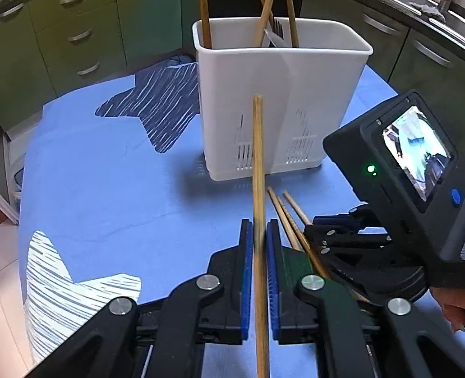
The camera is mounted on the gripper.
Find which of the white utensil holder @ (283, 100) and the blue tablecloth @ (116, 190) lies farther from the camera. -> the blue tablecloth
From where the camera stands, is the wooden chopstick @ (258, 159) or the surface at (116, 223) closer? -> the wooden chopstick @ (258, 159)
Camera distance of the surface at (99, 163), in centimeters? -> about 31 centimeters
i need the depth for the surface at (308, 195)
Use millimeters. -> about 294 millimeters
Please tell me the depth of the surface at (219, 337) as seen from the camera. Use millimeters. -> about 71 millimeters
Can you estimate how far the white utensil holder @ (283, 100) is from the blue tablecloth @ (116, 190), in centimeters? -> about 20 centimeters
